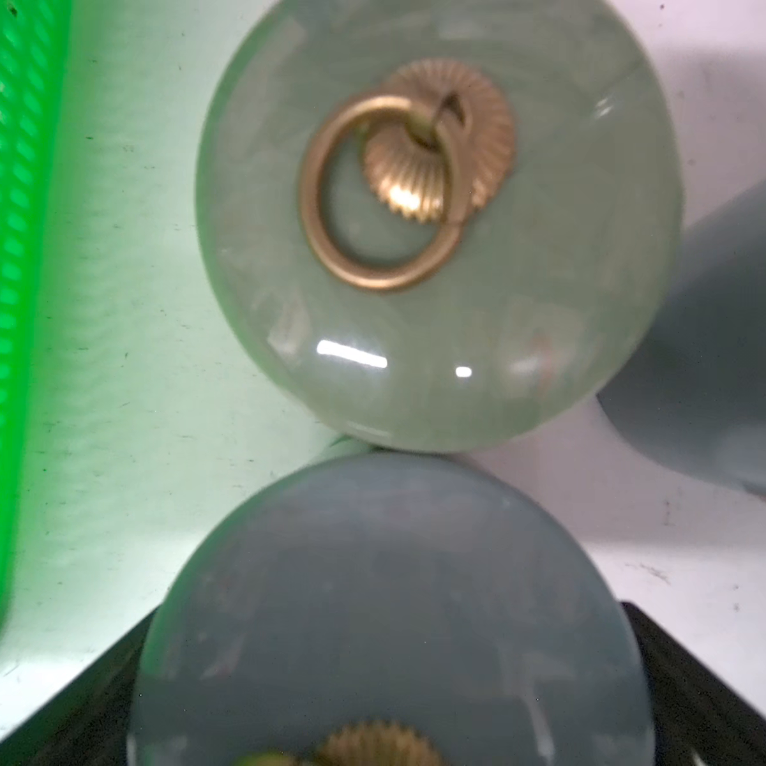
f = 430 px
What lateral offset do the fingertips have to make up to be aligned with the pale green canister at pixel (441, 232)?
Right 6 mm.
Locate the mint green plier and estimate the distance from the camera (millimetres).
No mint green plier in view, so I can't say.
